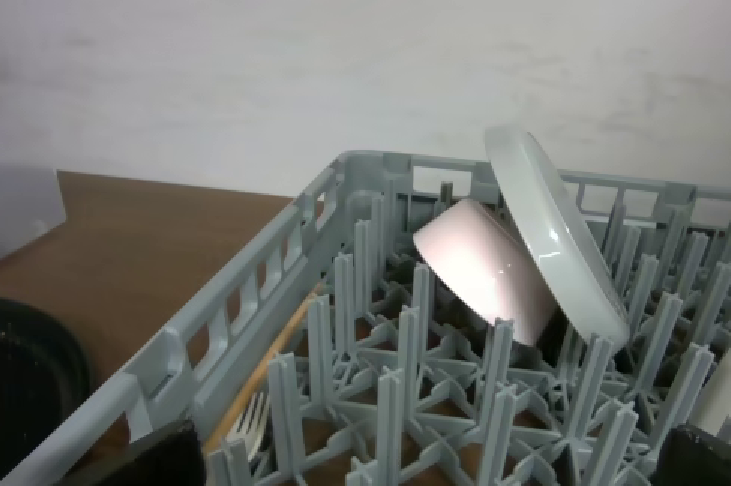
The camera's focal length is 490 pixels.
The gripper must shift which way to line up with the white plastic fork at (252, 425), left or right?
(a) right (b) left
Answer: (b) left
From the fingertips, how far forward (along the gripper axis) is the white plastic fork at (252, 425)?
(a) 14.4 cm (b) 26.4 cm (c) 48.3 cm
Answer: (a) 14.4 cm
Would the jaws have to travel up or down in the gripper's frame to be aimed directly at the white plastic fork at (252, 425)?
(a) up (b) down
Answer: (b) down
